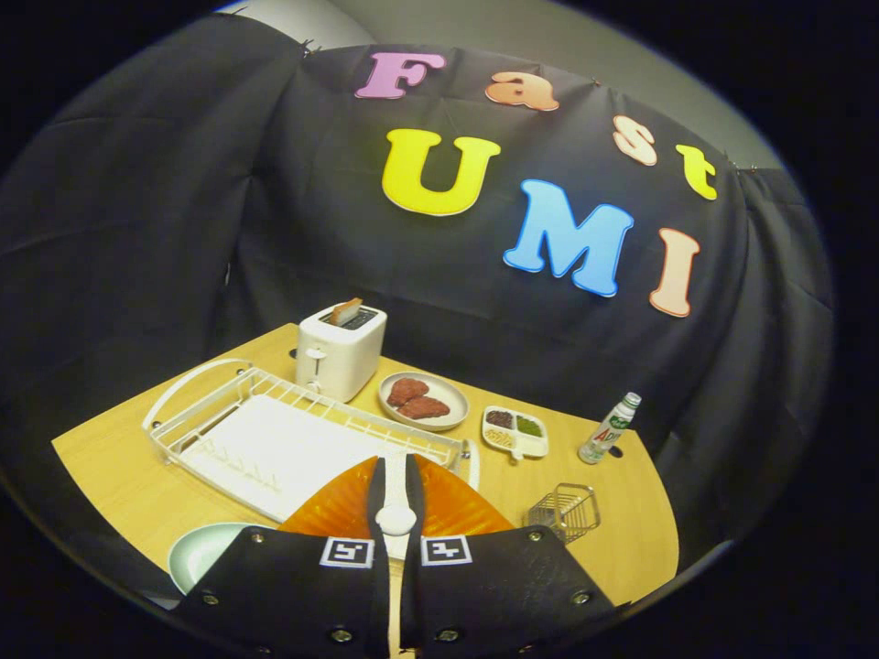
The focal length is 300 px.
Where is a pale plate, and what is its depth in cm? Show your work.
Pixel: (442, 390)
Edges: (379, 386), (466, 415)
Apparent size = √((466 − 379)² + (415 − 386)²) = 92 px
Real size ≈ 20.3 cm
Depth = focal length × real size / apparent size = 300 × 20.3 / 92 = 66.2 cm
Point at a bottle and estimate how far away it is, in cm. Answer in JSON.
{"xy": [593, 449], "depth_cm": 50.1}
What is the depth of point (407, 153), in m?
0.70
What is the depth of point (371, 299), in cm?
85.9
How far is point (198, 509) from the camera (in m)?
0.26
